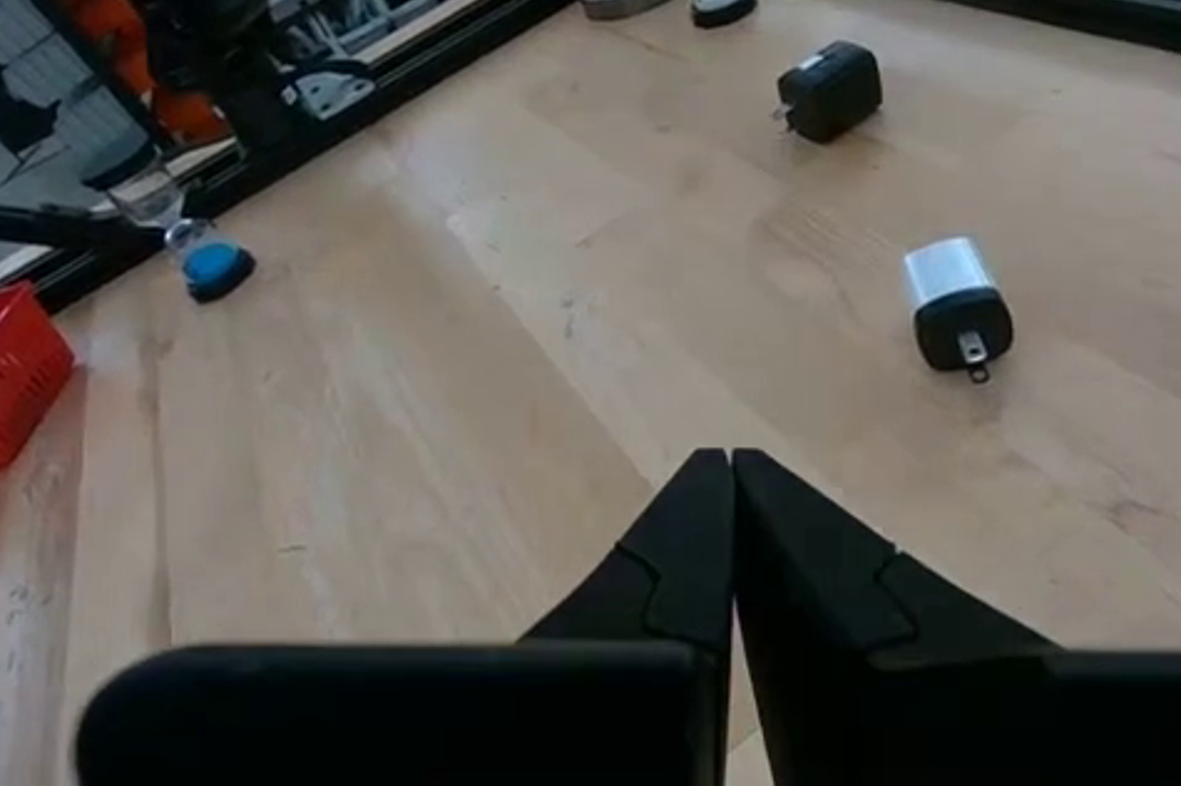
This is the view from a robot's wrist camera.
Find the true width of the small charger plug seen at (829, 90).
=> 4.9 cm
